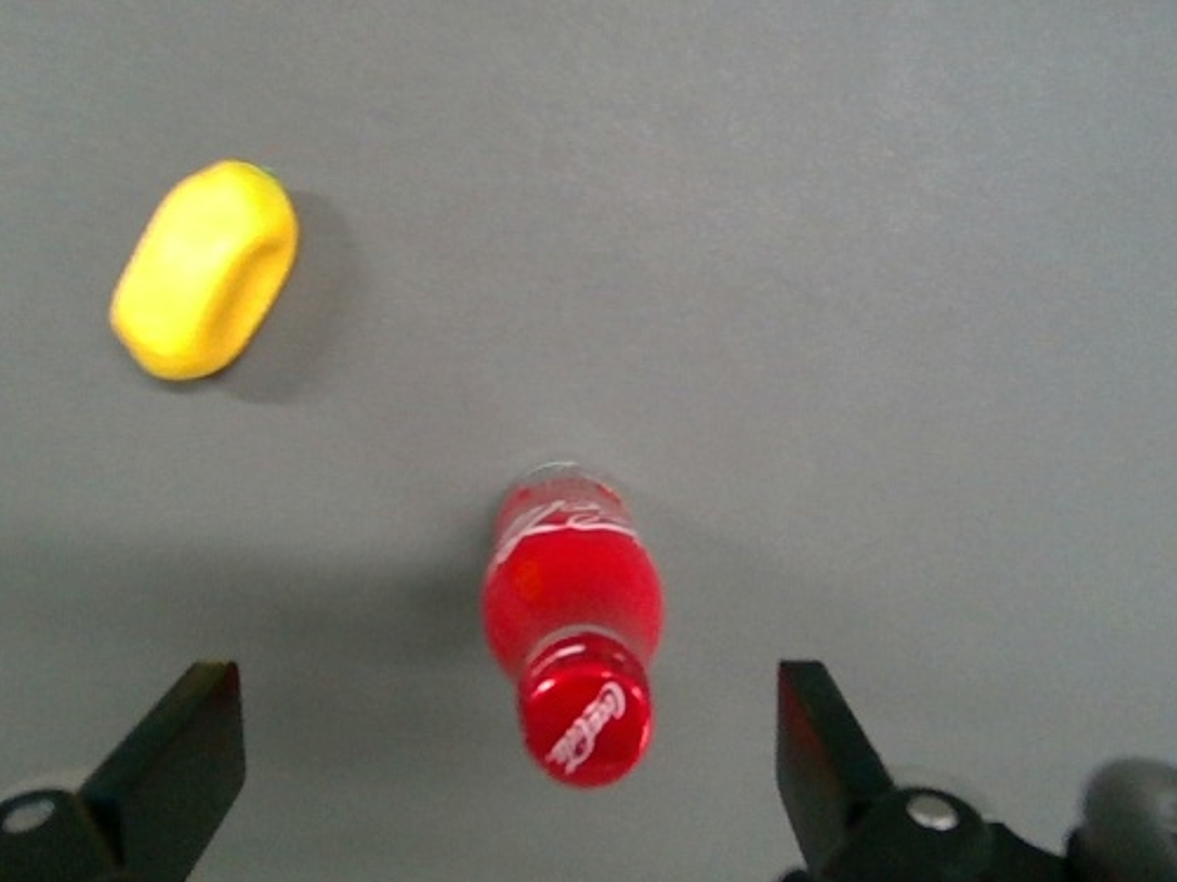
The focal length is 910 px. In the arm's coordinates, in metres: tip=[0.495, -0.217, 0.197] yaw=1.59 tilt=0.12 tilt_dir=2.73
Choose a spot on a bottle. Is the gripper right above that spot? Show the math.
Bottle: at (595, 607)
Where the gripper would land: (504, 578)
Error right in the image ≈ 0.021 m
Error up in the image ≈ -0.001 m
Image right, in the arm's axes = (cos(yaw), sin(yaw)) = (cos(1.59), sin(1.59)) = (-0.019, 1.000)
Image up, in the arm's axes = (-sin(yaw), cos(yaw)) = (-1.000, -0.019)
Move = error right × image right + error up × image up = 0.021 × (-0.019, 1.000) + (-0.001) × (-1.000, -0.019) = (0.001, 0.021) m
New position = tip + move = (0.495, -0.217) + (0.001, 0.021) = (0.496, -0.196) m
Length of the move = √(0.001² + 0.021²) = 0.021 m
Lined up (within 0.02 m)? 0.021 ≥ 0.02, so no
